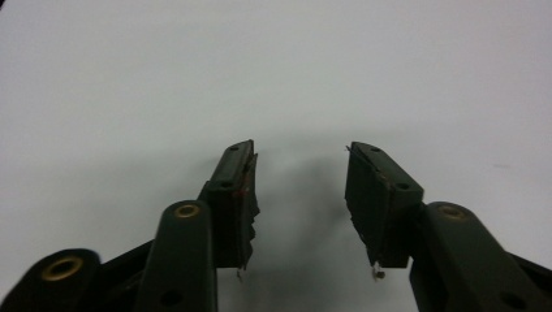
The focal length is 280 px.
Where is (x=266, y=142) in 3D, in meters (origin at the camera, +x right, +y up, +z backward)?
(-0.005, 0.007, -0.140)

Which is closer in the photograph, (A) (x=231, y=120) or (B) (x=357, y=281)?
(B) (x=357, y=281)

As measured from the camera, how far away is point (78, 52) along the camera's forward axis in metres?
0.165

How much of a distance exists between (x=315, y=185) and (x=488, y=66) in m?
0.131

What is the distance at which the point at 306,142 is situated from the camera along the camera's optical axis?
0.461 feet

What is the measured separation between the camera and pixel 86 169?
5.14 inches

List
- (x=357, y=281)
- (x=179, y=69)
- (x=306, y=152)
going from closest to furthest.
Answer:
(x=357, y=281), (x=306, y=152), (x=179, y=69)

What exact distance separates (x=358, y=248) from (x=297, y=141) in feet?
0.187

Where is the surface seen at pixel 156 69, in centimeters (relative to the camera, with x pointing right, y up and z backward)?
(-6.8, 4.9, -16.0)

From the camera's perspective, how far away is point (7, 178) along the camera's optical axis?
127mm

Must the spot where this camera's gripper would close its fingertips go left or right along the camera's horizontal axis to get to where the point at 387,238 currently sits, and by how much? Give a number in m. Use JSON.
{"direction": "right", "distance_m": 0.020}

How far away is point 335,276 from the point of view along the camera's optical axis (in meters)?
0.115

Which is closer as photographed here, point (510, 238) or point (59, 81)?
point (510, 238)

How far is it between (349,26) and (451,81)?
0.226 feet

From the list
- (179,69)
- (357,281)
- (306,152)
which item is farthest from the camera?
(179,69)

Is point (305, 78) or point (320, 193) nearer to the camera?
point (320, 193)

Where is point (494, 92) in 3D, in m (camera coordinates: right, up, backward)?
(0.122, 0.036, -0.157)

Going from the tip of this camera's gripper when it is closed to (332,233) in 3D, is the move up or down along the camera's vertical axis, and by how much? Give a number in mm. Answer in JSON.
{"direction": "down", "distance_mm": 26}

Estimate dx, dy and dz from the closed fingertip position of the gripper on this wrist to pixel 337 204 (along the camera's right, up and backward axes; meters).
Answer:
(0.018, -0.014, -0.014)

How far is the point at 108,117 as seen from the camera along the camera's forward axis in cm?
14.4

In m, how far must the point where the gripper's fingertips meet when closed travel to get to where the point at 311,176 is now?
0.021

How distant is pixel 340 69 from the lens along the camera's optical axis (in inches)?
6.39

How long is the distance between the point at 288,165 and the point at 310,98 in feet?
0.138

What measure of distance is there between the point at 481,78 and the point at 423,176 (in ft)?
0.253

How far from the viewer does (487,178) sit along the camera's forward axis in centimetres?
13.3

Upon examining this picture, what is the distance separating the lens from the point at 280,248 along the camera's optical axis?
0.118 m

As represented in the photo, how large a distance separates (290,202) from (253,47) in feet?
0.321
